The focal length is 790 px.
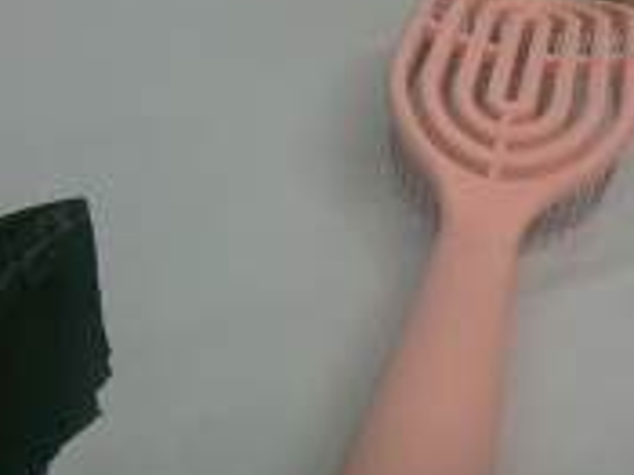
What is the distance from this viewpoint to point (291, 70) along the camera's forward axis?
0.944 feet

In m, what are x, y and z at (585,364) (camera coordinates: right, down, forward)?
(0.067, 0.032, 0.191)

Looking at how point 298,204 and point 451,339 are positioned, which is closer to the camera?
point 451,339

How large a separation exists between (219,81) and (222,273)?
9.3cm

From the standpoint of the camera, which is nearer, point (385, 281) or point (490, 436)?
point (490, 436)

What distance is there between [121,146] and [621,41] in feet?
0.538

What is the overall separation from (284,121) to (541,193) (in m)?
0.099

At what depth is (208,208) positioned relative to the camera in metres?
0.235

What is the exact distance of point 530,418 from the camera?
0.593 feet

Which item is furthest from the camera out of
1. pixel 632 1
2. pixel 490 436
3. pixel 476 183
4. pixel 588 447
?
pixel 632 1

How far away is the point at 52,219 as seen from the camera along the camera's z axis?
8.7 cm

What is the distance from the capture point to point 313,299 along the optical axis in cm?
21.0

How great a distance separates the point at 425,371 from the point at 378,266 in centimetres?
6.6

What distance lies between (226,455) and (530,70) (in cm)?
13.8

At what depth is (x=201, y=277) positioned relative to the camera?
0.707 feet

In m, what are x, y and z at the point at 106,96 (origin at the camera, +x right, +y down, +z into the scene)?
(-0.071, -0.049, 0.277)

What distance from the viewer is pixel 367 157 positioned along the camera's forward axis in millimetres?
251

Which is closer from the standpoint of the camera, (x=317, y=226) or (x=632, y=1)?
(x=317, y=226)

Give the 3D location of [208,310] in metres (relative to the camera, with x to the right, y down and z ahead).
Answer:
(-0.027, 0.018, 0.208)

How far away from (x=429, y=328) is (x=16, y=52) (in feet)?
0.679

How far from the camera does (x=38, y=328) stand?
81 millimetres

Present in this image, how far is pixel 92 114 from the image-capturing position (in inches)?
10.60

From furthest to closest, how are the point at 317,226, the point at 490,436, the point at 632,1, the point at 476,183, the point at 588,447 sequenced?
the point at 632,1 > the point at 317,226 > the point at 476,183 > the point at 588,447 > the point at 490,436
